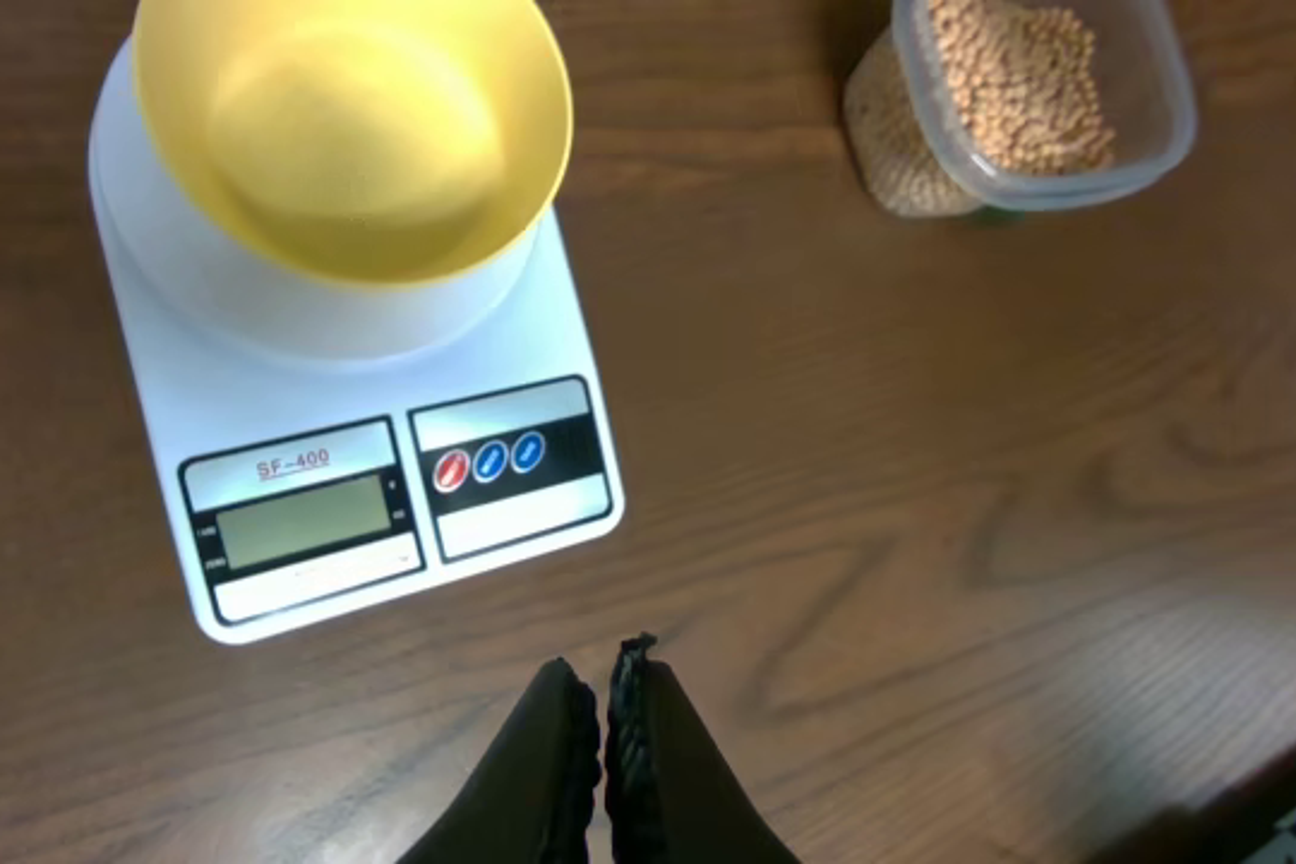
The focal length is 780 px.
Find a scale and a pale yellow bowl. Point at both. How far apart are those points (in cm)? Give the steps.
Scale: at (387, 459), depth ≈ 26.6 cm
Pale yellow bowl: at (358, 118), depth ≈ 25.9 cm
Difference in the image plane ≈ 11.4 cm
Depth difference = 26.6 - 25.9 = 0.7 cm
Straight-line distance = √(difference in the image plane² + depth difference²) = √(11.4² + 0.7²) = 11.4 cm
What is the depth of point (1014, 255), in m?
0.415
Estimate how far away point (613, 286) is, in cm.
32.8
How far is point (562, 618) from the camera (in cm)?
30.1
